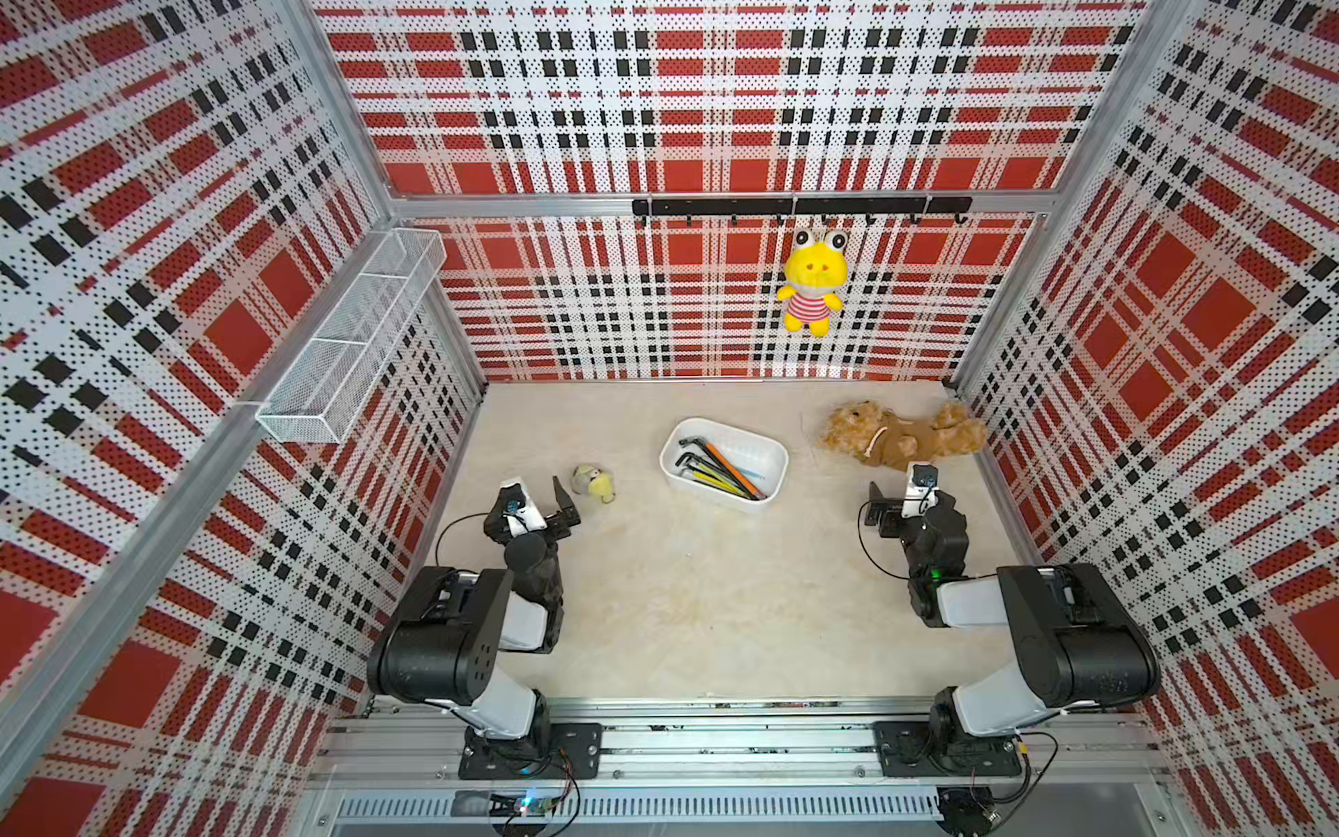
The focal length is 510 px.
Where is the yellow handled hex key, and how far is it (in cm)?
(701, 476), 106.0 cm
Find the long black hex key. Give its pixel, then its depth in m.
(721, 473), 1.057 m
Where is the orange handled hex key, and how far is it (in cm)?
(711, 448), 109.1 cm
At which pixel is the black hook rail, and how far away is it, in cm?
(913, 207), 90.9 cm
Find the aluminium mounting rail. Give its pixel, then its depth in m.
(664, 766), 0.741 m
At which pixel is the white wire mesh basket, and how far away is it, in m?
(319, 398), 0.699 m
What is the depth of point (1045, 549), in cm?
99.5
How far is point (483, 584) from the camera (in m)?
0.517
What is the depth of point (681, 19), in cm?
72.5
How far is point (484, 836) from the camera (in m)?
0.698
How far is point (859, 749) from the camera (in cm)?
76.0
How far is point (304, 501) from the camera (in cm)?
73.4
